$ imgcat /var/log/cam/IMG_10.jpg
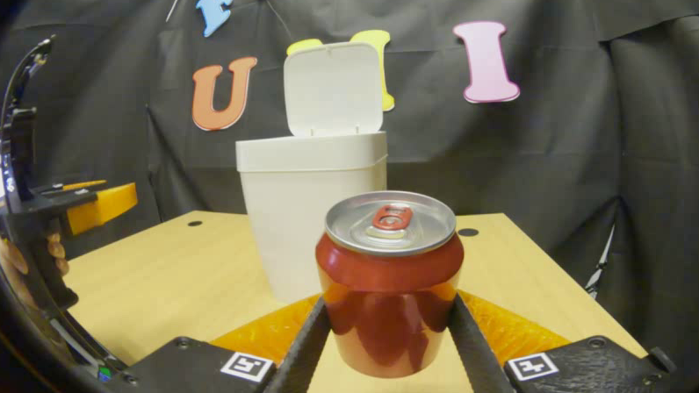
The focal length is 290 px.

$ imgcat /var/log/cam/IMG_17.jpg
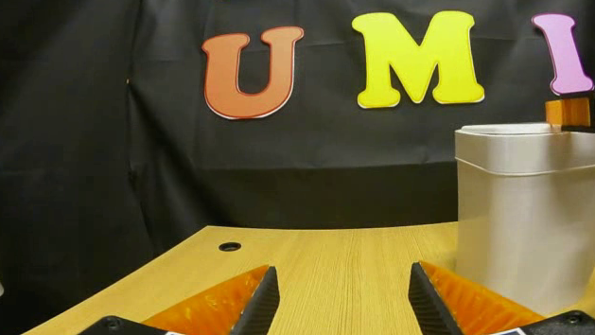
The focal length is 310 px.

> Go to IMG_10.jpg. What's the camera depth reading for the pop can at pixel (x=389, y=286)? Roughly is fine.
Maybe 10 centimeters.
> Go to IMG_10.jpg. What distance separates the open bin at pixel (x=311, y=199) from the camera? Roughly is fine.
36 centimeters from the camera.
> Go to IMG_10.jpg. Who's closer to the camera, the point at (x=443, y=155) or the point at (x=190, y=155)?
The closer one is the point at (x=443, y=155).
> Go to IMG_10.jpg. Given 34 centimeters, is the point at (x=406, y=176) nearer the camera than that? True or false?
false
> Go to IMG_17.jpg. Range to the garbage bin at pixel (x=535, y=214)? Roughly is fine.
That's 22 centimeters.
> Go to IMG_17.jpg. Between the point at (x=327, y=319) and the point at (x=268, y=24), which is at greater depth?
Farther: the point at (x=268, y=24)
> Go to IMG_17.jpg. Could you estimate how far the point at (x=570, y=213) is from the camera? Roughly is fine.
That's 20 centimeters.
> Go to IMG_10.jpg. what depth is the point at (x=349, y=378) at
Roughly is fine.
27 centimeters from the camera.
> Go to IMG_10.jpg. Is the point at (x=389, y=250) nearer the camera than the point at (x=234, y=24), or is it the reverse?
The closer one is the point at (x=389, y=250).
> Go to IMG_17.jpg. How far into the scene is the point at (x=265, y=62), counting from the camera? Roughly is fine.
The camera is 71 centimeters from the point at (x=265, y=62).
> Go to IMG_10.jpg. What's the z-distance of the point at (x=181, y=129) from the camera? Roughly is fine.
Roughly 97 centimeters.
